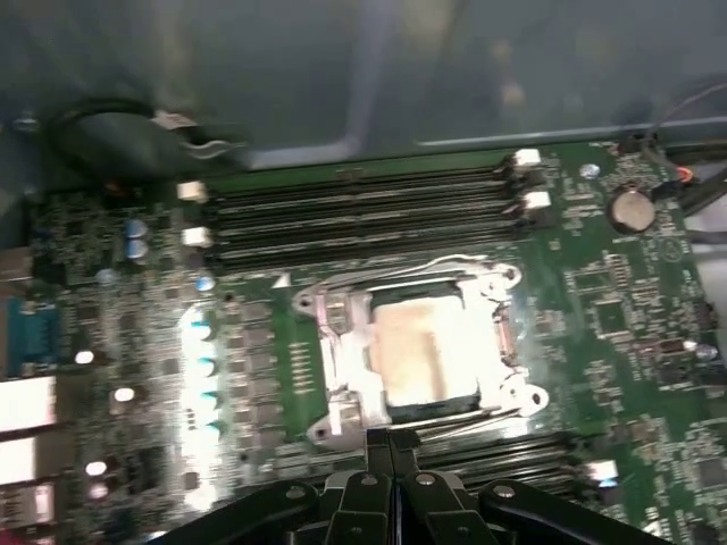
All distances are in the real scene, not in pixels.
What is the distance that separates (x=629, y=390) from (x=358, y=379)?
12.4 centimetres

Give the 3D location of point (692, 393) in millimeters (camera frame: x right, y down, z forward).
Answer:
(152, 53, 205)

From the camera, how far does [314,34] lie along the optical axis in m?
0.14

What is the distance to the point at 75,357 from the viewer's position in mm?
184

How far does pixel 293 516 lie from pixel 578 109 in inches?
7.71

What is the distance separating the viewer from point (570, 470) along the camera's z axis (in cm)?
18.7

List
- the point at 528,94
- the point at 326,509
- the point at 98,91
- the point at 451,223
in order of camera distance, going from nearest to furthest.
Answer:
the point at 326,509, the point at 98,91, the point at 528,94, the point at 451,223

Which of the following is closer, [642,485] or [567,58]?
[567,58]

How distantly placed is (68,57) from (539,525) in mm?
173

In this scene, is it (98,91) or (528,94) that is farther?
(528,94)

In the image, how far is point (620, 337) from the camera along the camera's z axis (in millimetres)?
207

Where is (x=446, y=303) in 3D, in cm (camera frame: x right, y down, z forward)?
(3.7, 1.1, 19.4)

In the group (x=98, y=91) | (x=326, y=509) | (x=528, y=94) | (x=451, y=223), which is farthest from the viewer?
(x=451, y=223)

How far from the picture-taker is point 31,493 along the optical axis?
0.523 feet

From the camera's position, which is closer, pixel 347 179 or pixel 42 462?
pixel 42 462

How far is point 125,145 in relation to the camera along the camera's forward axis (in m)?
0.17

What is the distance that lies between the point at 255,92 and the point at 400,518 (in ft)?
0.47

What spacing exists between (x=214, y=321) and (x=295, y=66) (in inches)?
4.21

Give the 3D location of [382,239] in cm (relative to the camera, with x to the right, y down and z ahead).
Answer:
(1.0, -1.7, 20.5)

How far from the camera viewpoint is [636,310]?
0.689 feet

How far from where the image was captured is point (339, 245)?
0.658 ft

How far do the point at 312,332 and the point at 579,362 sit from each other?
4.76 inches

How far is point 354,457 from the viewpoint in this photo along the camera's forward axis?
0.18 meters
